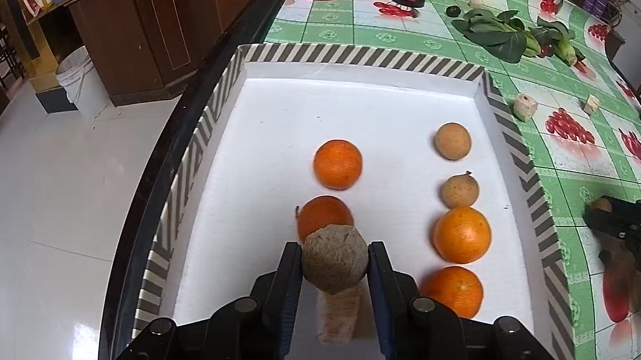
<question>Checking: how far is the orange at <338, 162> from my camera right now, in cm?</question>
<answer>17.1 cm</answer>
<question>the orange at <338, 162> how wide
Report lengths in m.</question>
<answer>0.029 m</answer>
